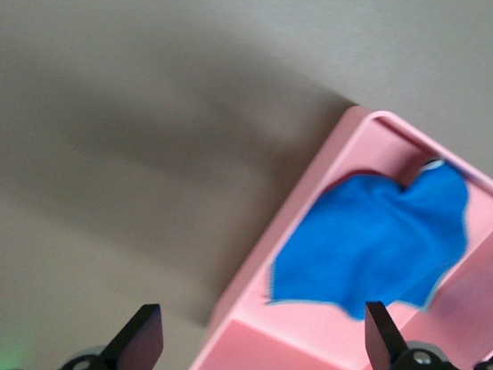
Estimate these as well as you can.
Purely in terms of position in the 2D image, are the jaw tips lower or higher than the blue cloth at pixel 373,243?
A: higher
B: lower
B

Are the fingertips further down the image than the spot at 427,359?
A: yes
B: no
B

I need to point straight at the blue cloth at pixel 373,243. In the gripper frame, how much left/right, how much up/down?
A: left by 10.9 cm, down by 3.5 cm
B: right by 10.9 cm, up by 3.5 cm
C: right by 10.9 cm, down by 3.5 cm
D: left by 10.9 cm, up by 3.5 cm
C

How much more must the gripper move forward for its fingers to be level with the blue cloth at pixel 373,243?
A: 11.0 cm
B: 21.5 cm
B

